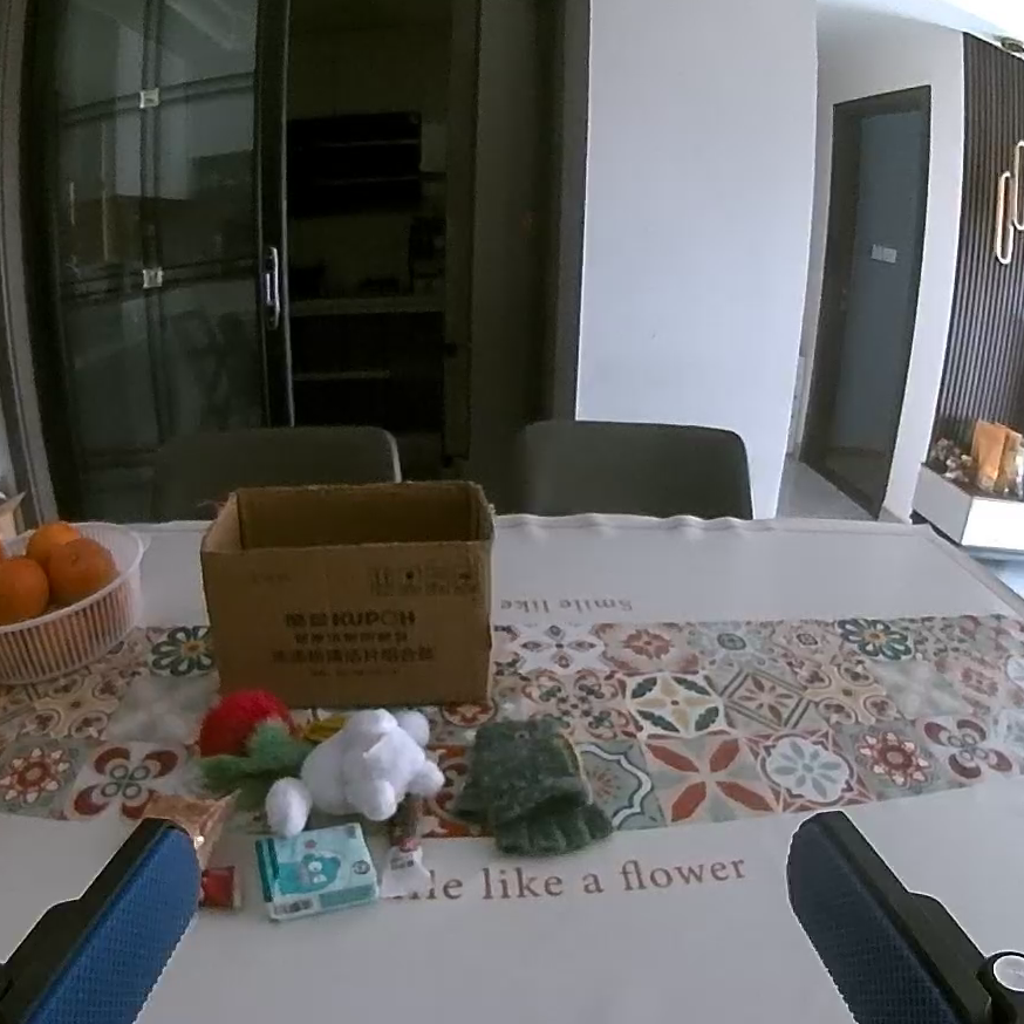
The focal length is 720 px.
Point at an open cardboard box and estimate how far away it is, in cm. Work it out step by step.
Position in the image: (352, 598)
Opposite edges: (204, 593), (491, 593)
Span in pixels = 491 − 204 = 287 px
True span ≈ 22.9 cm
Depth = focal length × true span ÷ span in pixels = 720 × 22.9 ÷ 287 = 57.4 cm
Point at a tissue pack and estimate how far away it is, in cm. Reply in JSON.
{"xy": [316, 867], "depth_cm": 42.3}
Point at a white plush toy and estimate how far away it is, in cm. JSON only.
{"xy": [363, 766], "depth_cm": 45.3}
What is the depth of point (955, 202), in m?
2.15
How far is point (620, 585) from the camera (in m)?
0.83
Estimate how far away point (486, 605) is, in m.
0.57
